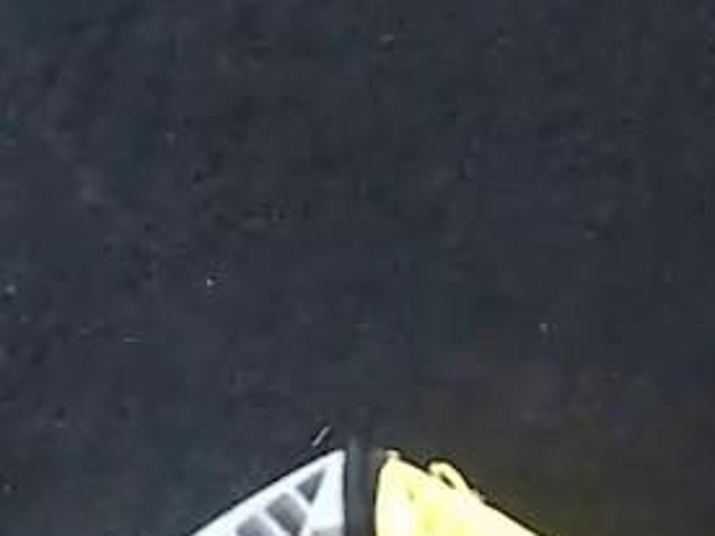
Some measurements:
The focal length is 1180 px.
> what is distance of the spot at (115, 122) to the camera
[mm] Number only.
191
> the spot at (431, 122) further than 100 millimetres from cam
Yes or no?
Yes
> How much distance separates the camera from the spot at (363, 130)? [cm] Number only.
19.7
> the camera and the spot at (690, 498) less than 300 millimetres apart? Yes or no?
Yes
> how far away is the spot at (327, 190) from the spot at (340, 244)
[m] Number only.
0.010
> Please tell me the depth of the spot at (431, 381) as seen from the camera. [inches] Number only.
7.2
